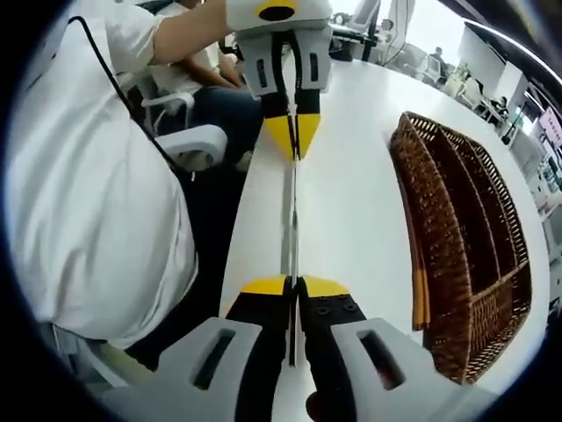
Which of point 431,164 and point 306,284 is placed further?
point 431,164

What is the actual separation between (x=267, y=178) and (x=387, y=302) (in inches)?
6.52

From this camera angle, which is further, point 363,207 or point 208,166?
point 208,166

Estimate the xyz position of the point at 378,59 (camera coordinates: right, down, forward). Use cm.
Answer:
(118.3, -186.9, 179.9)

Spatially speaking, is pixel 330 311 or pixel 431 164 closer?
pixel 330 311

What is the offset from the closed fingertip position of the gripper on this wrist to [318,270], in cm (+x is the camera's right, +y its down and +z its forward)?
(1.1, 0.3, 1.4)

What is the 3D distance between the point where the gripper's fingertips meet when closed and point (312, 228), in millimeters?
45

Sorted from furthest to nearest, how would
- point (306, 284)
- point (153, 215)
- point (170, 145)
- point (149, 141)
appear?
point (170, 145) > point (149, 141) > point (153, 215) > point (306, 284)

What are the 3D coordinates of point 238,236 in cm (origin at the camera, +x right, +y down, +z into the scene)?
(-4.4, 3.3, 15.2)

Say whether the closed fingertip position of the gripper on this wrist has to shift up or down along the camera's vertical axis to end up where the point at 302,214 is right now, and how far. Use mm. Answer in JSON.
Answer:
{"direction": "up", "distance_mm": 40}

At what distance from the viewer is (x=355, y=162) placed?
21.1 centimetres

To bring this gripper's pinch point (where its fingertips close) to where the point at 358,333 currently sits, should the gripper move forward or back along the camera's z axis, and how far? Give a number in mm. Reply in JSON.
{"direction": "back", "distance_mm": 76}

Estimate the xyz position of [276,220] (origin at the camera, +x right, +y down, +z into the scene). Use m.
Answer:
(-0.013, 0.020, 0.163)

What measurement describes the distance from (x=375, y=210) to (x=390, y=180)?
0.053m

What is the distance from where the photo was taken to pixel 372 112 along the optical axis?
0.949ft

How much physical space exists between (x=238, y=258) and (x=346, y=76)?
476mm

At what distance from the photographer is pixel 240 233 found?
0.154m

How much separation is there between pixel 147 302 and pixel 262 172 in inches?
8.26

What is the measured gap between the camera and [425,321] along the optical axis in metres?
0.106

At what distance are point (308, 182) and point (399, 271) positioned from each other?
0.414 ft

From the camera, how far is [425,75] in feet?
6.488

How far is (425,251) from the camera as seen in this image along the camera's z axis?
5.70 inches

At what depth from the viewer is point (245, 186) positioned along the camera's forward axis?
180 mm

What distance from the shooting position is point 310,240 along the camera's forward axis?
155 millimetres

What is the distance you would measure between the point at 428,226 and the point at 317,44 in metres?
0.199

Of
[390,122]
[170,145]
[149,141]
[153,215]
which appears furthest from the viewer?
[170,145]

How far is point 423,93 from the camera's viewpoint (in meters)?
0.443
